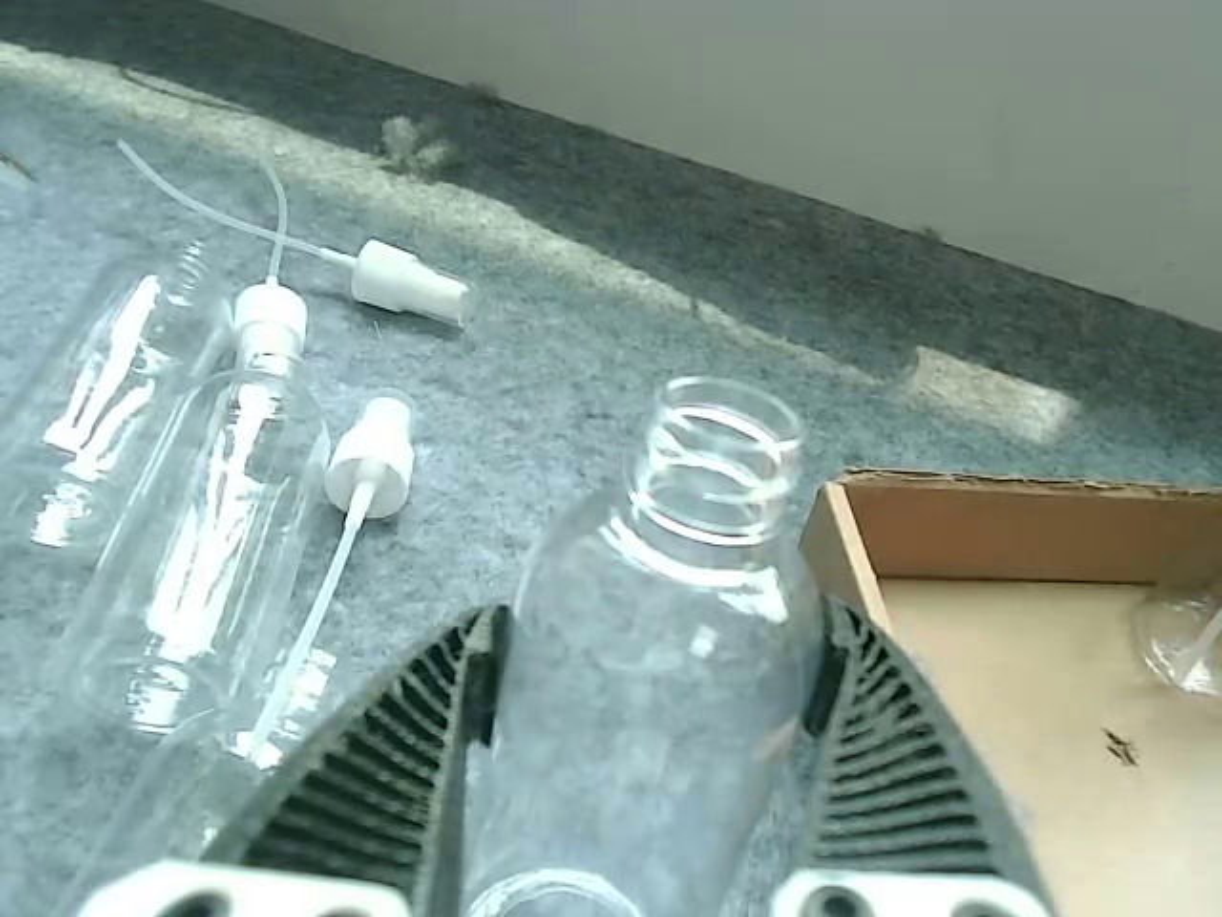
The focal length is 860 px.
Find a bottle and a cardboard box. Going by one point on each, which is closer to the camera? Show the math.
Bottle: pixel (659, 669), depth: about 11.5 cm
Cardboard box: pixel (1007, 583), depth: about 27.0 cm
Depths: 11.5 < 27.0
Answer: bottle
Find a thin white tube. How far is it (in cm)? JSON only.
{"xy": [184, 199], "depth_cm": 34.5}
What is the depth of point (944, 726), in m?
0.10
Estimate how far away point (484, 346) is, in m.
0.32
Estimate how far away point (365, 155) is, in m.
0.40
